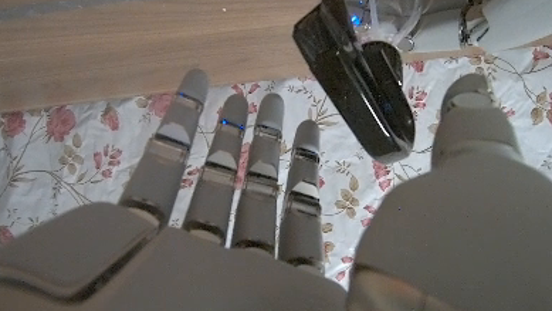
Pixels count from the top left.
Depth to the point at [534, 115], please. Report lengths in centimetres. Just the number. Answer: 55.9
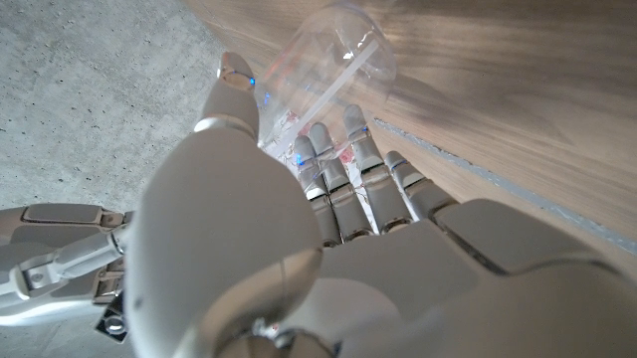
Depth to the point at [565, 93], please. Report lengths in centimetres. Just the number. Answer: 9.6
